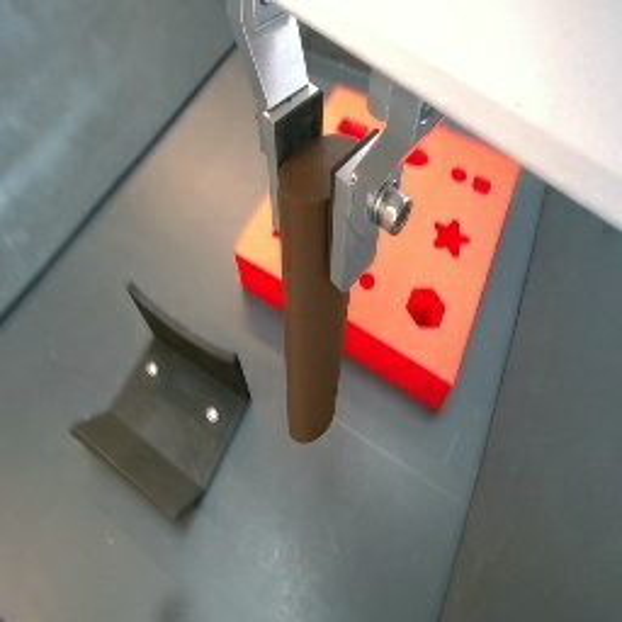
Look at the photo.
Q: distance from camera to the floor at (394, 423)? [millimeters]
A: Maybe 356 mm.
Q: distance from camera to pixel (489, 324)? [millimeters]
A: Maybe 392 mm.
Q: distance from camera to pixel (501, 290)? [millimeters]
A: Maybe 407 mm.
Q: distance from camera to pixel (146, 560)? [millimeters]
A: Maybe 319 mm.
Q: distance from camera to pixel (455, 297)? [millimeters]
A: Maybe 349 mm.
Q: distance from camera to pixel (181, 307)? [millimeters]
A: Maybe 418 mm.
